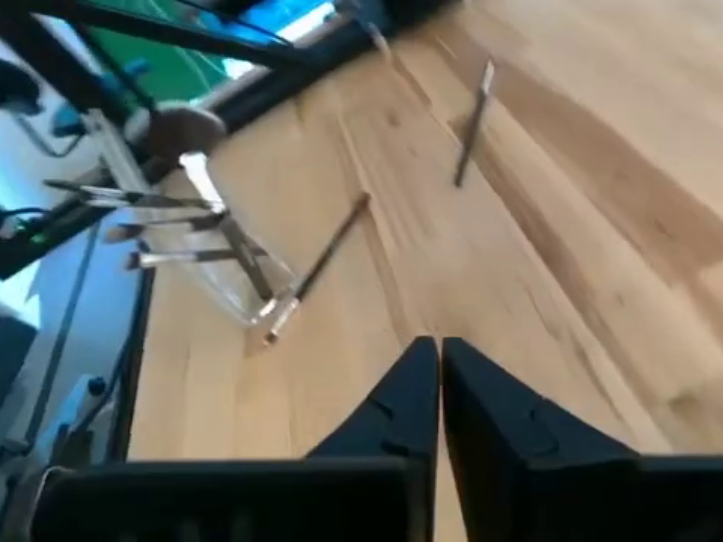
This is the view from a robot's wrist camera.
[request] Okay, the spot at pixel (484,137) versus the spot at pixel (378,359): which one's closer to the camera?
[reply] spot at pixel (378,359)
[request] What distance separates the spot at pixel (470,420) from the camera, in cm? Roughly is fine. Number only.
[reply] 8
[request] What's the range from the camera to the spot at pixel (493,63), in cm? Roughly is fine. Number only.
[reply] 43
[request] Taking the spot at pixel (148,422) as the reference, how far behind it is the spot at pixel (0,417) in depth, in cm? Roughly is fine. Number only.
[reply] 92
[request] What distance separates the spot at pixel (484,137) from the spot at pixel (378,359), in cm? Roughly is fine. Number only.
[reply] 19
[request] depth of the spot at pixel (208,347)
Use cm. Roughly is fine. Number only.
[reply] 39
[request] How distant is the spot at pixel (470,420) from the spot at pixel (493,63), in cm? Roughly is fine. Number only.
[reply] 42
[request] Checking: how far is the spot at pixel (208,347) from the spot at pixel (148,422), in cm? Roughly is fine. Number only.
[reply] 7
